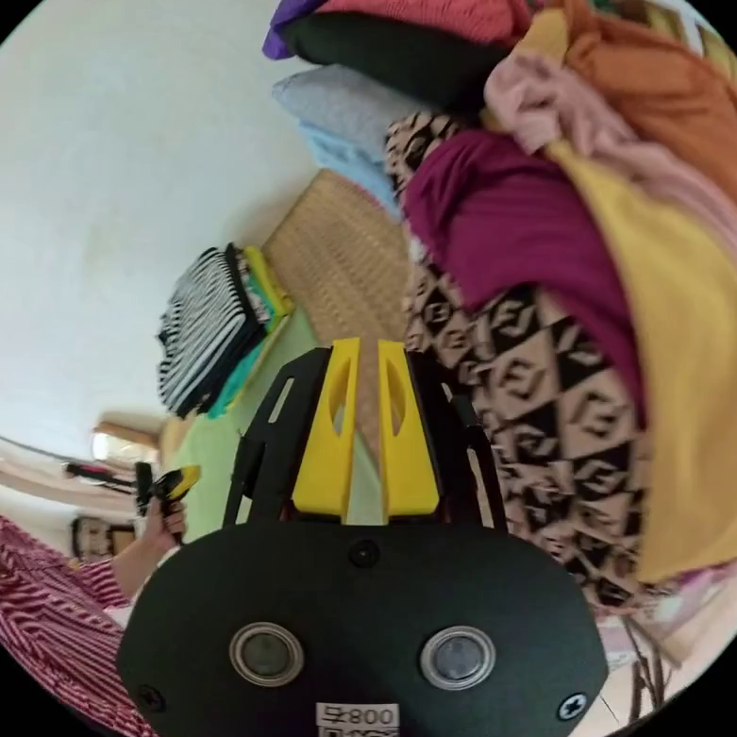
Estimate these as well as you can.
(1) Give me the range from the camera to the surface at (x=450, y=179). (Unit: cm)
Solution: About 17.0cm.
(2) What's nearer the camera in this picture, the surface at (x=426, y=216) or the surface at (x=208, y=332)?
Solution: The surface at (x=426, y=216).
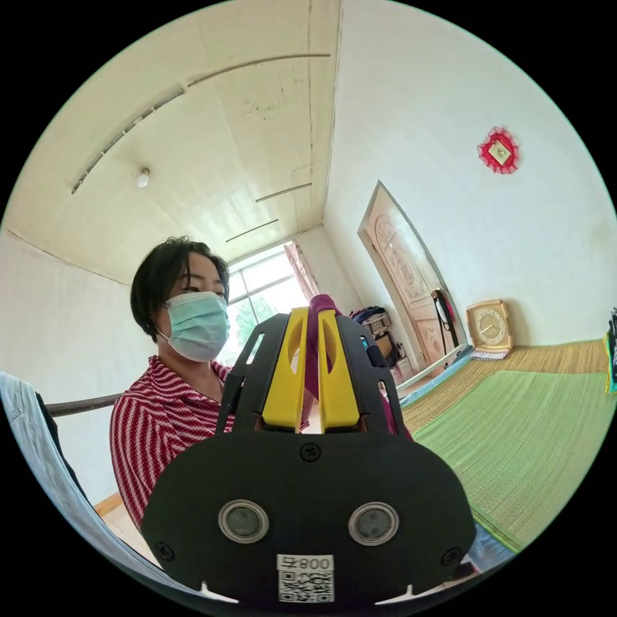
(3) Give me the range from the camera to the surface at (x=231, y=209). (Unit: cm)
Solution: About 204.5cm.
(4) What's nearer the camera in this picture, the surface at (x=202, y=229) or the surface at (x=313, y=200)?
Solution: The surface at (x=202, y=229).
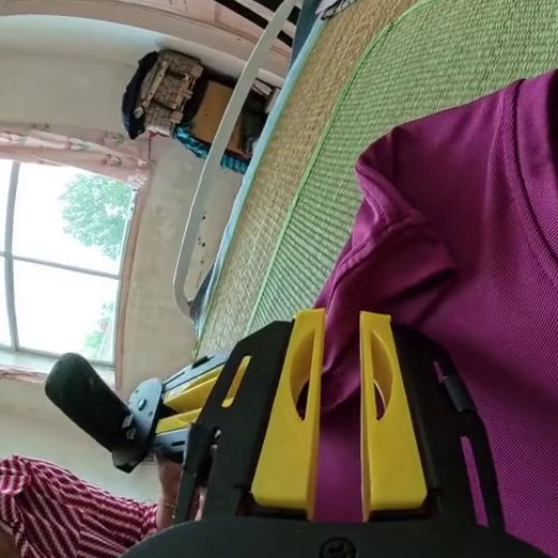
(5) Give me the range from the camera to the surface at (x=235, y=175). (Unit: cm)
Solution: About 243.7cm.
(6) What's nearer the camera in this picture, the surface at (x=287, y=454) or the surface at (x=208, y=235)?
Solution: The surface at (x=287, y=454).
